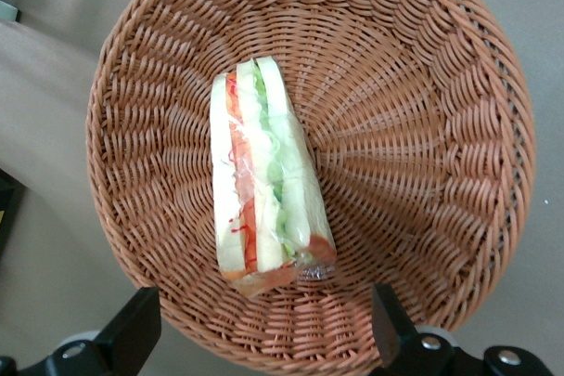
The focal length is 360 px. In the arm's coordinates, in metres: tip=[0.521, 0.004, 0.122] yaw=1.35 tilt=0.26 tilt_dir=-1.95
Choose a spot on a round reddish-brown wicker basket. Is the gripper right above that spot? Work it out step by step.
Round reddish-brown wicker basket: at (436, 135)
Going straight down, the gripper lands at: (263, 273)
Error right in the image ≈ 0.086 m
Error up in the image ≈ 0.057 m
Image right, in the arm's axes = (cos(yaw), sin(yaw)) = (cos(1.35), sin(1.35)) = (0.219, 0.976)
Image up, in the arm's axes = (-sin(yaw), cos(yaw)) = (-0.976, 0.219)
Move = error right · image right + error up · image up = 0.086 · (0.219, 0.976) + 0.057 · (-0.976, 0.219) = (-0.037, 0.096) m
Target = tip + move = (0.521, 0.004) + (-0.037, 0.096) = (0.484, 0.100) m
Length of the move = √((-0.037)² + 0.096²) = 0.103 m
Lined up (within 0.02 m)? 0.103 ≥ 0.02, so no
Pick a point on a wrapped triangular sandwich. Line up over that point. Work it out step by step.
Wrapped triangular sandwich: at (262, 186)
Going straight down, the gripper lands at: (263, 273)
Error right in the image ≈ -0.007 m
Error up in the image ≈ 0.036 m
Image right, in the arm's axes = (cos(yaw), sin(yaw)) = (cos(1.35), sin(1.35)) = (0.219, 0.976)
Image up, in the arm's axes = (-sin(yaw), cos(yaw)) = (-0.976, 0.219)
Move = error right · image right + error up · image up = -0.007 · (0.219, 0.976) + 0.036 · (-0.976, 0.219) = (-0.037, 0.001) m
Target = tip + move = (0.521, 0.004) + (-0.037, 0.001) = (0.484, 0.005) m
Length of the move = √((-0.037)² + 0.001²) = 0.037 m
Lined up to begin with (within 0.02 m)? 0.037 ≥ 0.02, so no
